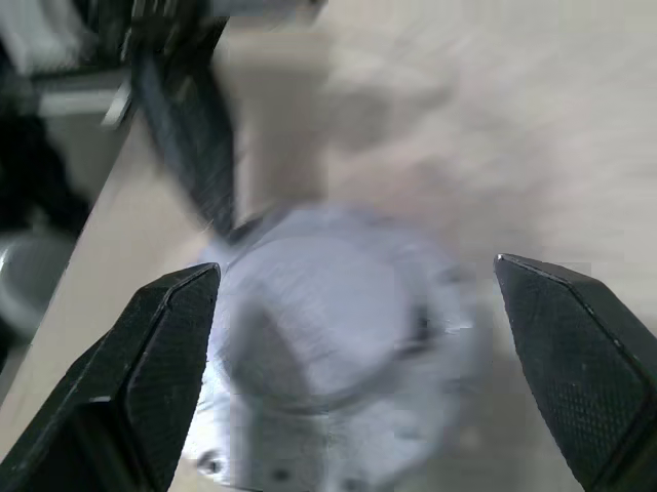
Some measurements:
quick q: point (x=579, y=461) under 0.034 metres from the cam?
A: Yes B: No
B
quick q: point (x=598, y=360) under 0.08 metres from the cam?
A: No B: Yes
B
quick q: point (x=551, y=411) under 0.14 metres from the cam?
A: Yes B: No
A
